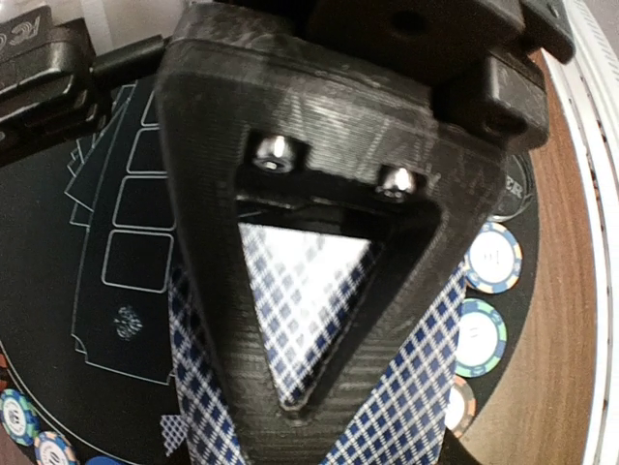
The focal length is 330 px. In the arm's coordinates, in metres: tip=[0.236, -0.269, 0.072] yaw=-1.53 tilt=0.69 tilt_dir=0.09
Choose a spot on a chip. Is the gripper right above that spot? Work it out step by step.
Chip: pixel (482, 341)
Where the gripper would land: (321, 411)
Error right in the image ≈ 0.082 m
Error up in the image ≈ 0.017 m
Image right, in the arm's axes = (cos(yaw), sin(yaw)) = (cos(-1.53), sin(-1.53)) = (0.041, -0.999)
Image up, in the arm's axes = (-sin(yaw), cos(yaw)) = (0.999, 0.041)
Move = error right × image right + error up × image up = 0.082 × (0.041, -0.999) + 0.017 × (0.999, 0.041) = (0.020, -0.081) m
New position = tip + move = (0.236, -0.269) + (0.020, -0.081) = (0.256, -0.350) m
Distance to move = √(0.020² + (-0.081)²) = 0.083 m
Lined up (within 0.02 m)? 0.083 ≥ 0.02, so no
